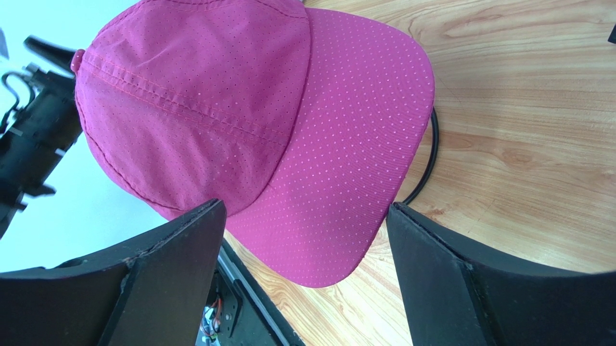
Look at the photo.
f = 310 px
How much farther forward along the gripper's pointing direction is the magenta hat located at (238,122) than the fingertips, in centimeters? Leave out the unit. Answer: 4.7
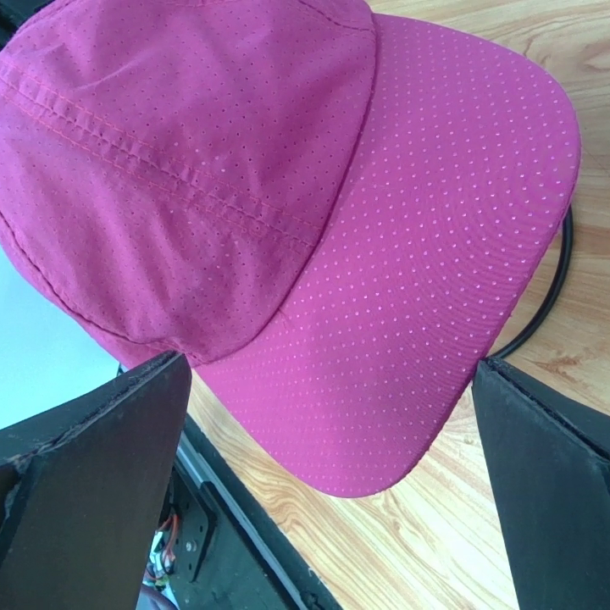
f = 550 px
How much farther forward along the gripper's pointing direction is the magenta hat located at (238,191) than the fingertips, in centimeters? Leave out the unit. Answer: 5.7
